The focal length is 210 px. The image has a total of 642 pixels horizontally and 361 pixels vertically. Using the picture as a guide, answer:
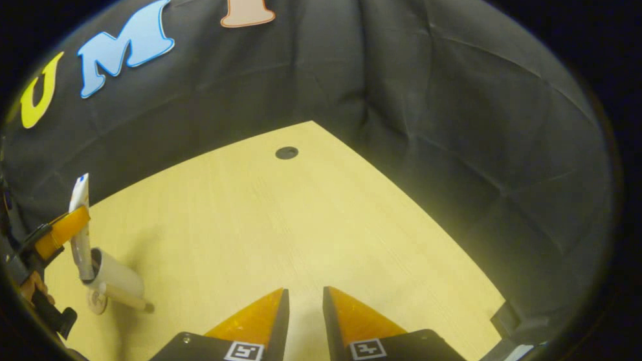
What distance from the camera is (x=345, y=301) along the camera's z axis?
11.2 cm

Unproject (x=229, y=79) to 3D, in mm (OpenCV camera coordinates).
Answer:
(-263, -355, 517)

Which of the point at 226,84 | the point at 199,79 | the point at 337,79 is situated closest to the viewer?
the point at 199,79

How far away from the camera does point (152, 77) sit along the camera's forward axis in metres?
0.369

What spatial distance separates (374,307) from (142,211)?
53.4 cm

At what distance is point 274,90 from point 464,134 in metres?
0.571

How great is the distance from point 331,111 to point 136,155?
0.686 metres

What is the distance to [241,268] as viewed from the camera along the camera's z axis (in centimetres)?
27.2

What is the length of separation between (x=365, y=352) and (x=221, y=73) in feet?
2.278

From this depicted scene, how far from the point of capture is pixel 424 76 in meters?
0.426

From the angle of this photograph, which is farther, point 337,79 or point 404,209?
point 337,79

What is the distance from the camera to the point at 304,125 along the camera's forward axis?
0.654 m

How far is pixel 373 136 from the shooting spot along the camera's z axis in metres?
0.692

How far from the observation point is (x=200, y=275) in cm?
25.4

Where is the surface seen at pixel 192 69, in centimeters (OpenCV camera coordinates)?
(-35.1, -37.8, 43.1)

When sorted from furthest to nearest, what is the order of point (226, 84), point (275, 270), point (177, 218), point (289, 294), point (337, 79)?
1. point (337, 79)
2. point (226, 84)
3. point (177, 218)
4. point (275, 270)
5. point (289, 294)

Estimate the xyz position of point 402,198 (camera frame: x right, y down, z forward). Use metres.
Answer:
(0.156, 0.037, 0.376)

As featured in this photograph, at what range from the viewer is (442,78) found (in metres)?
0.389

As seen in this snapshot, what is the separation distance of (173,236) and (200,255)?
87 millimetres

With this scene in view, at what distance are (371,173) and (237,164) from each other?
32.4 centimetres

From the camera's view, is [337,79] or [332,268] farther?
[337,79]

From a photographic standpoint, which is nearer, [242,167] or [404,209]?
[404,209]

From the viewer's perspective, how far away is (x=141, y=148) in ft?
1.515
